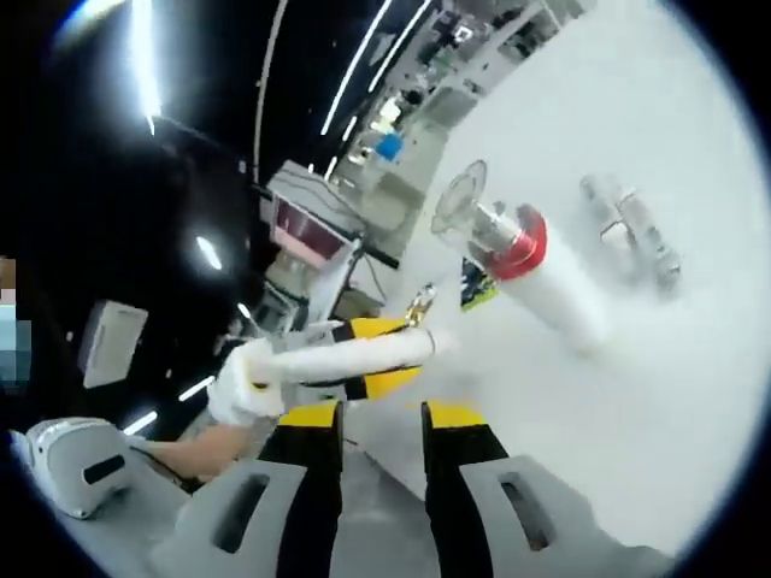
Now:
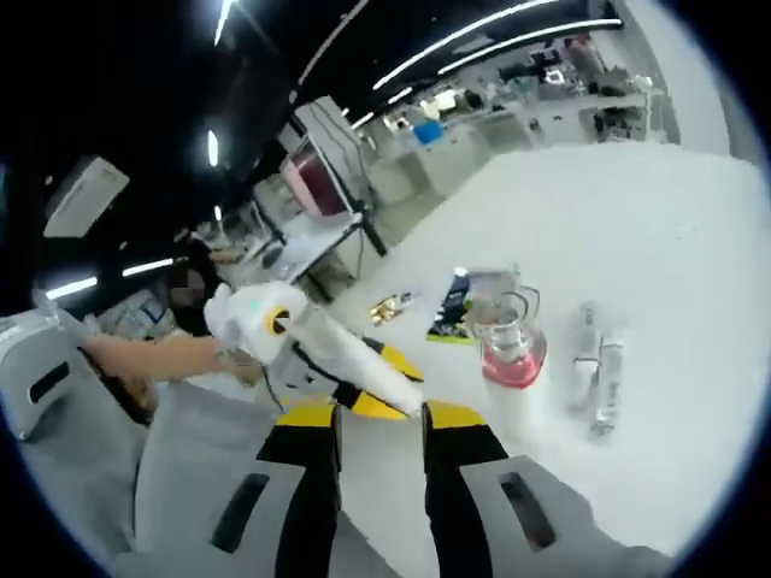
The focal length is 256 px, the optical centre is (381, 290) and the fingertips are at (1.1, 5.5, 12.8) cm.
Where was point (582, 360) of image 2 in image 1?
[607, 230]
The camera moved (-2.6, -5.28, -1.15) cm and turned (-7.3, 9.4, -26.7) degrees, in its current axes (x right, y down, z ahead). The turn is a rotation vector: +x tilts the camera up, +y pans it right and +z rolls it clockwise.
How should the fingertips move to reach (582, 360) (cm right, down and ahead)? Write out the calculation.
In image 1: (607, 230)
Lens distortion: too large to triangulate
Depth by eye ≈ 18.7 cm
Right of the camera ≈ 19.8 cm
Down from the camera ≈ 6.9 cm
Offset = (right, down, depth) - fingertips = (19.8, 6.9, 18.7) - (1.1, 5.5, 12.8) = (18.7, 1.4, 5.9) cm
Between the fingers? no
